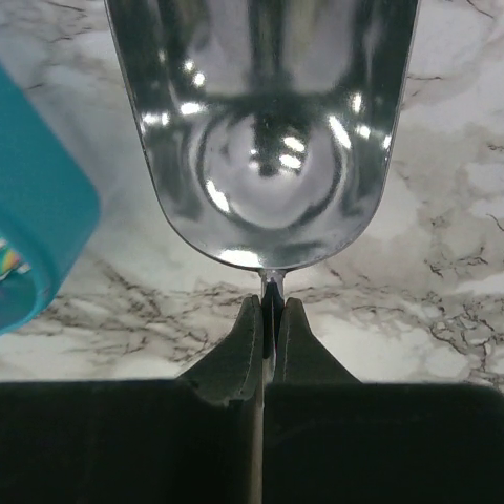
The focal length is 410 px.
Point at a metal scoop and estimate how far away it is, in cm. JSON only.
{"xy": [265, 100], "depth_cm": 11.0}
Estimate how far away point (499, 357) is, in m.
0.264
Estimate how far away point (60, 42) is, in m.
0.146
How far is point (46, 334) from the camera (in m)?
0.214
